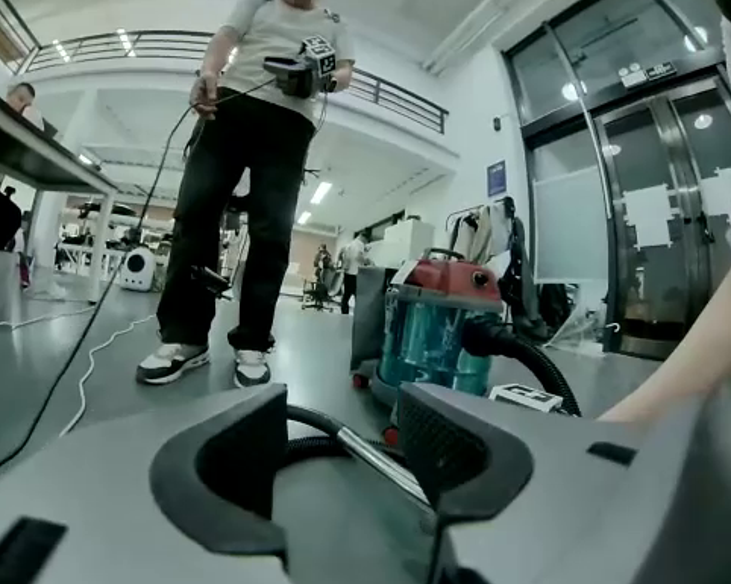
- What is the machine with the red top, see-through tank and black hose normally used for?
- It is normally used for sucking up dust and dirt from floors.
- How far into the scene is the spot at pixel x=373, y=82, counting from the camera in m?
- roughly 2.87 meters
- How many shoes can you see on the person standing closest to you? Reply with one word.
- Two
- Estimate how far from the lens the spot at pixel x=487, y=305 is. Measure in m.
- roughly 0.49 meters
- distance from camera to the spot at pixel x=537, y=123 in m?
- roughly 2.23 meters
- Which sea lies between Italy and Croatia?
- The Adriatic Sea lies between Italy and Croatia.
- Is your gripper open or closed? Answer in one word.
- Open
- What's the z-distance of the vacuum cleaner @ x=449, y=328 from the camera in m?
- roughly 0.50 meters
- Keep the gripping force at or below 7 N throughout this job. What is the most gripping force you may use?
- No more than 7 N
